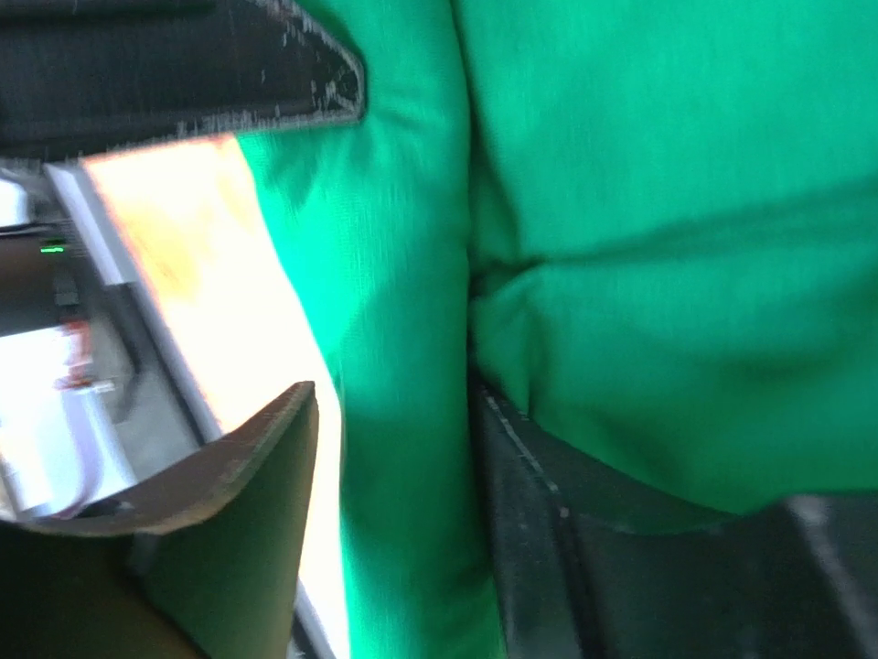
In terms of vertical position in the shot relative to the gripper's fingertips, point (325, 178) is further up.
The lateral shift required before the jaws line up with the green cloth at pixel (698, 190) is 53 mm right.
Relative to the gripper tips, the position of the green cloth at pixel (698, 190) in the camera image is higher.
